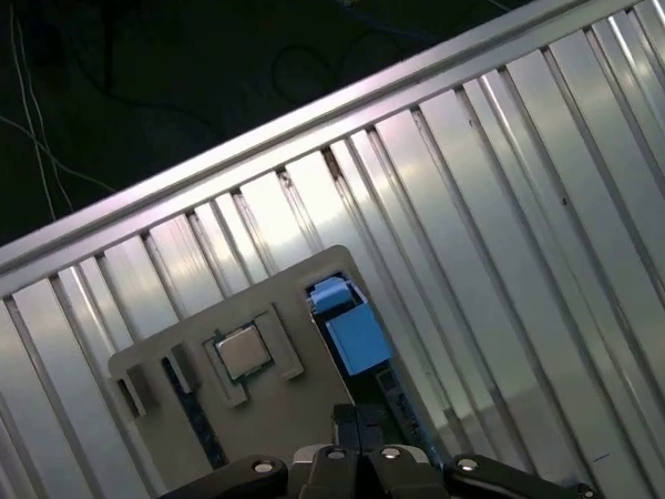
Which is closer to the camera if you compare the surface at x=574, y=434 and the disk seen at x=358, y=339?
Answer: the disk seen at x=358, y=339
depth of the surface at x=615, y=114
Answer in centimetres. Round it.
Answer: 37 cm
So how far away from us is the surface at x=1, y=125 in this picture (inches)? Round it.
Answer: 46 in
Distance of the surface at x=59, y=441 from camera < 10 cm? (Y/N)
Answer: N
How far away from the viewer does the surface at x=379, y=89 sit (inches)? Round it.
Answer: 14 in
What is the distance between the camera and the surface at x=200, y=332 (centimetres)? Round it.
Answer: 34 cm
